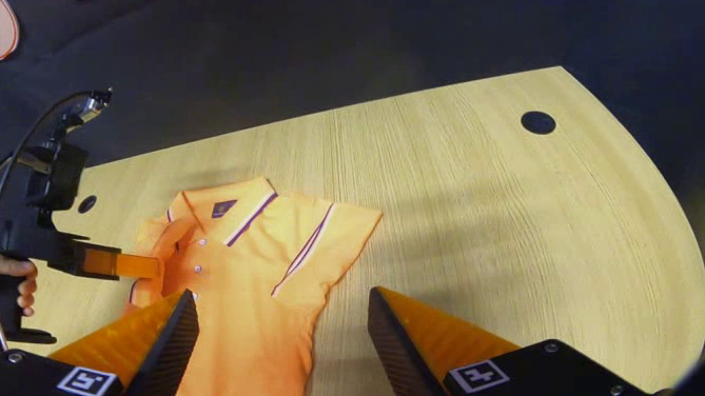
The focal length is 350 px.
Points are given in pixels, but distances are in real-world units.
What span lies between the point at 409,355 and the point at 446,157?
37.2 cm

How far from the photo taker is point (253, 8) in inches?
14.83

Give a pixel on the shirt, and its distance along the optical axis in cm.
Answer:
[239, 359], 29.6 cm

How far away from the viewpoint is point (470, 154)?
0.43 metres

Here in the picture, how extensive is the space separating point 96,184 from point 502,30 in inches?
33.57

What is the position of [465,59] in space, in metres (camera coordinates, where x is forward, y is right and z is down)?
(0.493, 0.197, -0.243)

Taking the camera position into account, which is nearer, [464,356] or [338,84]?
[464,356]

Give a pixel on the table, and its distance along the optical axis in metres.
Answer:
(524, 243), 0.328 metres

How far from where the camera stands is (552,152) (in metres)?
0.40

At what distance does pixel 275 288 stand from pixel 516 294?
250mm

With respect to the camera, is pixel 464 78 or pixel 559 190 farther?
pixel 464 78

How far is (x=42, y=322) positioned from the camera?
13.27 inches

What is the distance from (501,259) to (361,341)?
0.16 m

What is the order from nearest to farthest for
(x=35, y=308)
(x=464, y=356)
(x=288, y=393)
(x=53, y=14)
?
(x=464, y=356) → (x=288, y=393) → (x=53, y=14) → (x=35, y=308)

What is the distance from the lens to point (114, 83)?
1.470 ft

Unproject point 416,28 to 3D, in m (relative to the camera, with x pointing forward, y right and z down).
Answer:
(0.434, 0.108, -0.270)

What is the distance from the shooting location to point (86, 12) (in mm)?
315

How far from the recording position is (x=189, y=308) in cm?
13.3

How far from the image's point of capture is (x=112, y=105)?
49.1 centimetres
